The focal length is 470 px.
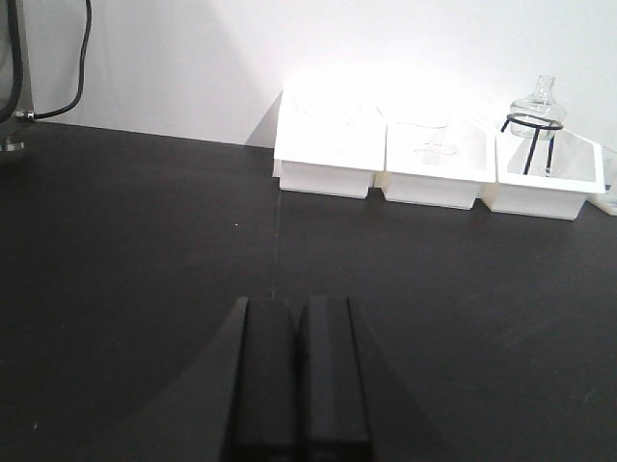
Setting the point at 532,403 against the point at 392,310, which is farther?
the point at 392,310

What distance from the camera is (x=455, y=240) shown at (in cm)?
60.4

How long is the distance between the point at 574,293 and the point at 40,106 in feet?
2.81

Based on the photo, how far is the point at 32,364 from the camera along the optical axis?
1.096 feet

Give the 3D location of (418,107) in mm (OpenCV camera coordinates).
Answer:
(219, -183, 856)

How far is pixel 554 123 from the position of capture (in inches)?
27.43

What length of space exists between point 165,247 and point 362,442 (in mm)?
457

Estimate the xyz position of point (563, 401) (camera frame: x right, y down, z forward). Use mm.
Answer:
(201, 145, 362)

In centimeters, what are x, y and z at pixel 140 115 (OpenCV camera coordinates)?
(-27.6, -16.8, 85.0)

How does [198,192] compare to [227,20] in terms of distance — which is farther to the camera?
[227,20]

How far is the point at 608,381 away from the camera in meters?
0.39

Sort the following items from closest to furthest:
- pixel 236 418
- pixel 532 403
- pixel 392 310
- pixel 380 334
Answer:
1. pixel 236 418
2. pixel 532 403
3. pixel 380 334
4. pixel 392 310

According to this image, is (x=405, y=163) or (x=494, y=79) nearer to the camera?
(x=405, y=163)

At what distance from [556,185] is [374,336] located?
42.0 cm

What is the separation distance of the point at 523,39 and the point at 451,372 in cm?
65.1

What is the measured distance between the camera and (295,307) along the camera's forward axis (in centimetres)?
43.1

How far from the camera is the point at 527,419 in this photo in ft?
1.12

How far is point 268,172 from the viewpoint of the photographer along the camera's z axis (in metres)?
0.75

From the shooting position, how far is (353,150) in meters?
0.76

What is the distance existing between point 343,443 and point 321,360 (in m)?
0.02

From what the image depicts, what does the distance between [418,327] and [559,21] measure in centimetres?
64.6

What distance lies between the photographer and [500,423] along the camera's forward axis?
13.23 inches

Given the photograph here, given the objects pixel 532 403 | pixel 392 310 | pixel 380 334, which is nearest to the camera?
pixel 532 403
